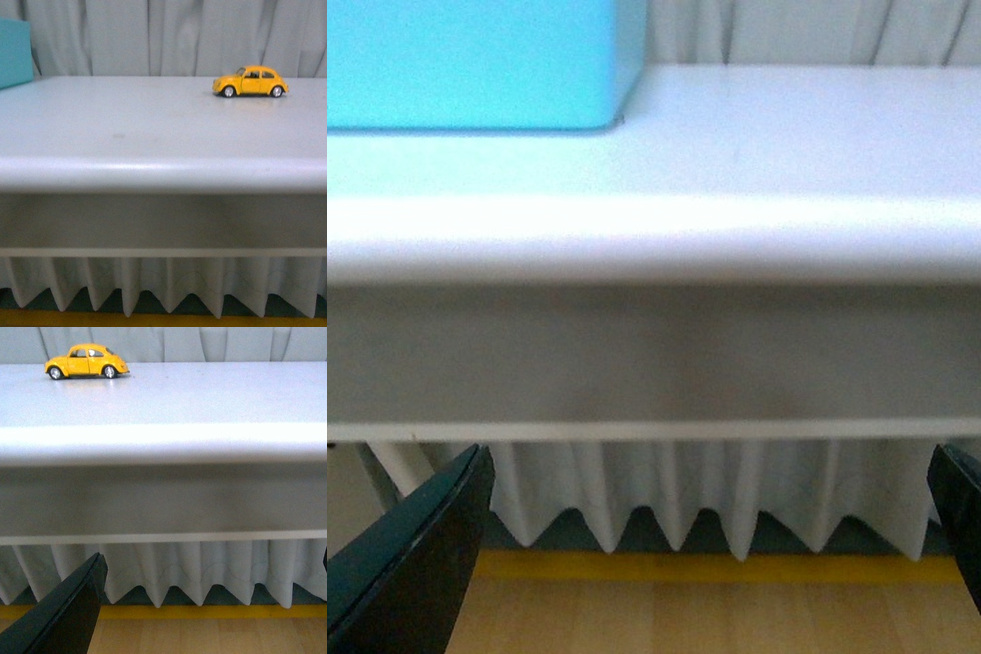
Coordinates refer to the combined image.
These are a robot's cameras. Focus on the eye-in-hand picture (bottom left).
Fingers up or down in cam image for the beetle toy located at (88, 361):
Up.
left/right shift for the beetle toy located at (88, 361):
139 mm left.
